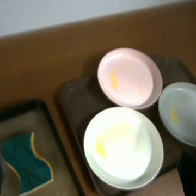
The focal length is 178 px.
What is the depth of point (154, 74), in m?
0.521
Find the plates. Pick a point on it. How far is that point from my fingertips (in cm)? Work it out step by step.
Where the fingertips would meet: at (90, 160), depth ≈ 9.5 cm
Plates: at (123, 148), depth ≈ 42.3 cm
Forward = object depth - fingertip depth = 42.3 - 9.5 = 32.8 cm
Right of the fingertips ≈ 7.4 cm
Down from the fingertips ≈ 8.6 cm
Straight-line distance = sqrt(forward^2 + right^2 + down^2) = sqrt(32.8^2 + 7.4^2 + 8.6^2) = 34.7 cm
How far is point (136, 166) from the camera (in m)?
0.408
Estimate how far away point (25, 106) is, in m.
0.438
